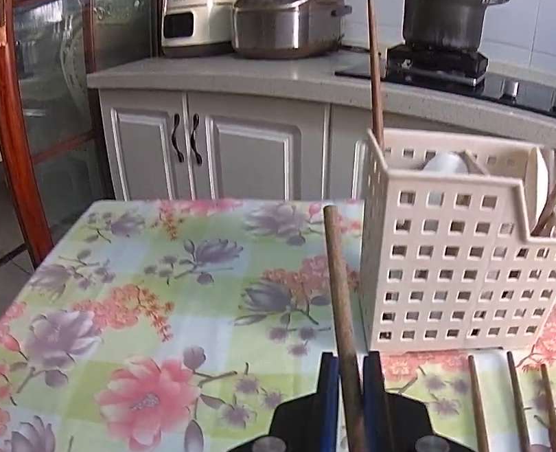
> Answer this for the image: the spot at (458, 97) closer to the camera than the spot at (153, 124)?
yes
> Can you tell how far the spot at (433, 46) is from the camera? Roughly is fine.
0.83 metres
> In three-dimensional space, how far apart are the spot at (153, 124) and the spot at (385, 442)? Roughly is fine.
1.12 metres
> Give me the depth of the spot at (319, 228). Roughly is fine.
0.47 metres
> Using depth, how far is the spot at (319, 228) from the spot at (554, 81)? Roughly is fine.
0.98 metres
